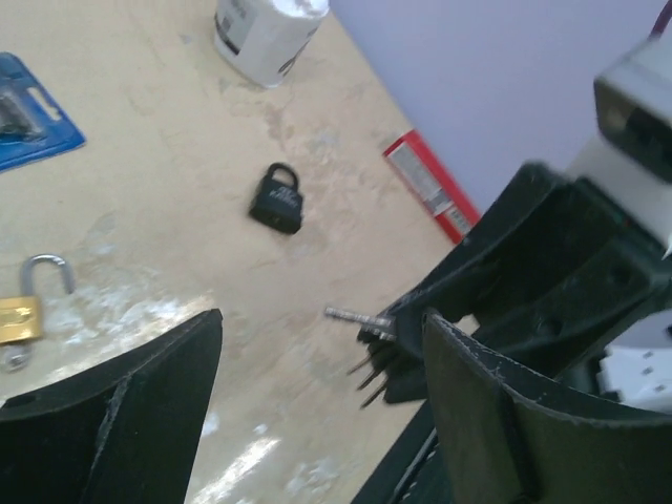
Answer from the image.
which way does the black padlock at (276,207) need to move to get to the small brass padlock at (19,312)? left or right? Left
Camera-relative depth: does the black padlock at (276,207) move closer or farther to get to the small brass padlock at (19,312)? Closer
Starting at the black padlock at (276,207) in the picture, would you move down or up to reach the small brass padlock at (19,312)? Down
